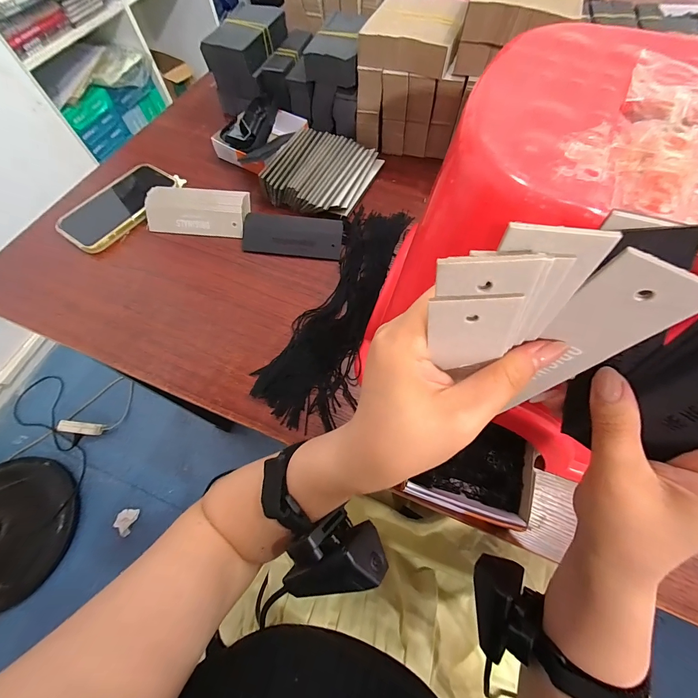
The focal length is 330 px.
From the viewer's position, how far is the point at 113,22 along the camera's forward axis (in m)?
1.161

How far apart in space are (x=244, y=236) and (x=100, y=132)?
129.3 centimetres

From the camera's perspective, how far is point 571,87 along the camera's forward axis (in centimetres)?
18.5

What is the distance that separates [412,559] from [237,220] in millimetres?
508

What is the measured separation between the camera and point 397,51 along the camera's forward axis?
15.45 inches

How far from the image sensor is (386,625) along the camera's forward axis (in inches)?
12.96

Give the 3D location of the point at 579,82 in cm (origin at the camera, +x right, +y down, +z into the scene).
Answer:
(13.2, -15.2, 18.6)

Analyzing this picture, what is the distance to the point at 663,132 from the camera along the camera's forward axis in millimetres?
158

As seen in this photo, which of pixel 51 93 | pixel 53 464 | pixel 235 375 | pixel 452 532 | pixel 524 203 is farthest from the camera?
pixel 51 93

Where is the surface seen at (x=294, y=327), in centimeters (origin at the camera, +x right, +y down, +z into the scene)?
(-6.1, -2.4, 36.3)

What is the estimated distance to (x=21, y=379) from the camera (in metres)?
1.095

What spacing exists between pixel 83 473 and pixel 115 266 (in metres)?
0.926

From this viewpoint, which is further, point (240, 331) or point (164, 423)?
point (164, 423)

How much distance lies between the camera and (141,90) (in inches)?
50.43

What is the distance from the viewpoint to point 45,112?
1008 mm

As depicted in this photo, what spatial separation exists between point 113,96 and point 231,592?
1.643 metres

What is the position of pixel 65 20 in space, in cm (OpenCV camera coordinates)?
(-88.7, -102.8, 102.0)

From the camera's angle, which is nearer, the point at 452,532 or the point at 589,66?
the point at 589,66

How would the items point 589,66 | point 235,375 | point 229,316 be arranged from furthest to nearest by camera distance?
point 229,316, point 235,375, point 589,66

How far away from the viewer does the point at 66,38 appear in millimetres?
1064

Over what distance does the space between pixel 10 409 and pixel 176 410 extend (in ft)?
1.840

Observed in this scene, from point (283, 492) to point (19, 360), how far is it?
136.7 cm

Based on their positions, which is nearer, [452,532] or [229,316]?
[229,316]
